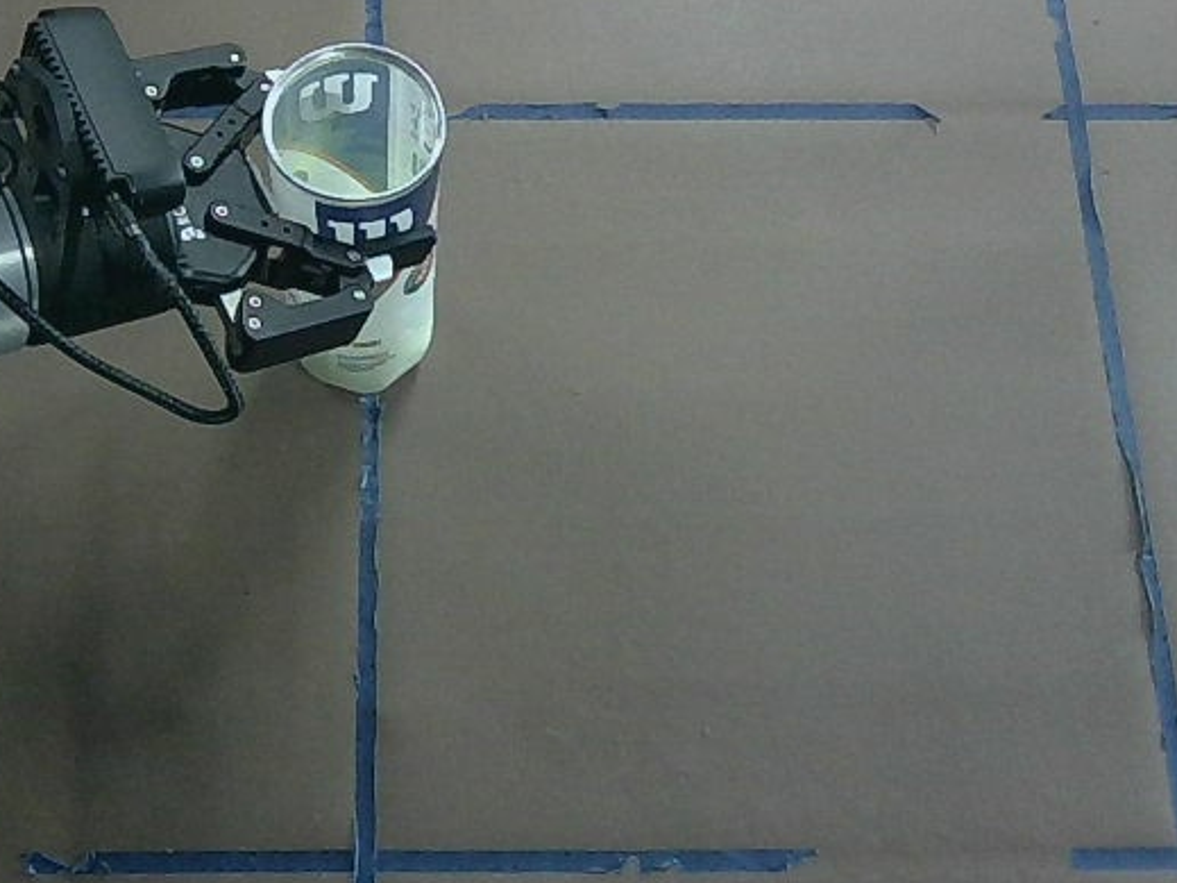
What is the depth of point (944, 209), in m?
0.885
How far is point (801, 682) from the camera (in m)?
0.789
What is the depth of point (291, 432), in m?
0.828
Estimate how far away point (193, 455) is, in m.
0.826
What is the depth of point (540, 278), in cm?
86.2
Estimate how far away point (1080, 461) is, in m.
0.827
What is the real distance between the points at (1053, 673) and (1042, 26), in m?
0.373
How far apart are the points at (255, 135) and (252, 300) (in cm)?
7.8
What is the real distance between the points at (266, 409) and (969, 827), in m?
0.403
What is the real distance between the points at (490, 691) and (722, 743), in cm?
11.7
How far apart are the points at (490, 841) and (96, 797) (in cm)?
19.1
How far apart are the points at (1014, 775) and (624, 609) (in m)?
0.202
